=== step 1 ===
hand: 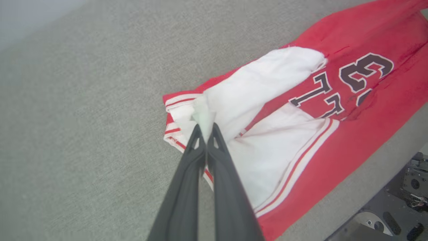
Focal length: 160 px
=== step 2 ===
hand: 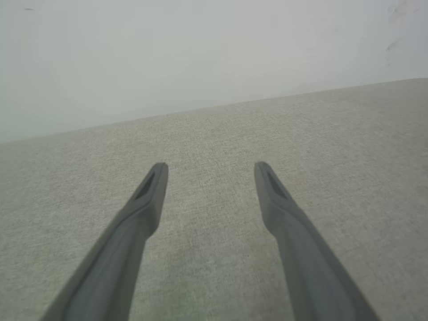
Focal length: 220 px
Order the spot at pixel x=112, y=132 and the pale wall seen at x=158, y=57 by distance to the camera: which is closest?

The spot at pixel x=112, y=132.

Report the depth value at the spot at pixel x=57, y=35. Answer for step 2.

15.7 in.

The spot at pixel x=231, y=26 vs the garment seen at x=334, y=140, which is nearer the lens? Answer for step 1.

The garment seen at x=334, y=140.

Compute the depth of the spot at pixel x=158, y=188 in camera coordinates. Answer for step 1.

7.3 in.

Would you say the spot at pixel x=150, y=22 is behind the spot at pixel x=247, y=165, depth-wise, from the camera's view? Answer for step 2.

Yes.

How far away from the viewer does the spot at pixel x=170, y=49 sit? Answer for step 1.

9.1 in.

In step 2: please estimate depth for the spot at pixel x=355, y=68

23.2 in.

